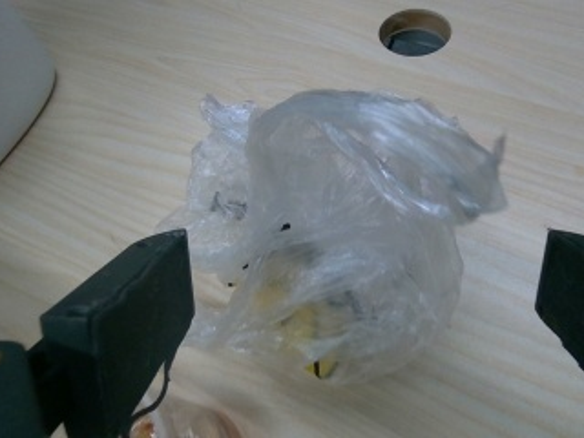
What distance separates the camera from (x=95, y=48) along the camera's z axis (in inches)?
12.92

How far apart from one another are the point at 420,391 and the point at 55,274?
205 mm

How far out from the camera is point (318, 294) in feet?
0.40

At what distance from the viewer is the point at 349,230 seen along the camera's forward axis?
12.2 centimetres

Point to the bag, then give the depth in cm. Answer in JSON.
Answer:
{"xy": [344, 238], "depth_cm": 12.3}

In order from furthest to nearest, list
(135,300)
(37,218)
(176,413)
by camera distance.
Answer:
(37,218)
(176,413)
(135,300)

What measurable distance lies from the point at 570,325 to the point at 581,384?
109 mm

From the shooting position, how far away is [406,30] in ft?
0.93

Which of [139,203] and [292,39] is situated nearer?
[139,203]

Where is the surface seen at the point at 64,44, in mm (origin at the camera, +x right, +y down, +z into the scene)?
(-183, -142, 338)

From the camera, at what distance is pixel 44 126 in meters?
0.30

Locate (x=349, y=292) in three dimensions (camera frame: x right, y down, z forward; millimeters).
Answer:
(18, 23, 124)

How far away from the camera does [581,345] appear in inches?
3.02

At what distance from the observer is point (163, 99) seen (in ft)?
0.94

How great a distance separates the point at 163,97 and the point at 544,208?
252 millimetres

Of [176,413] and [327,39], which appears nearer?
[176,413]

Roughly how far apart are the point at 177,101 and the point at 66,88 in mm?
96

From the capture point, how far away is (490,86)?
0.24 meters
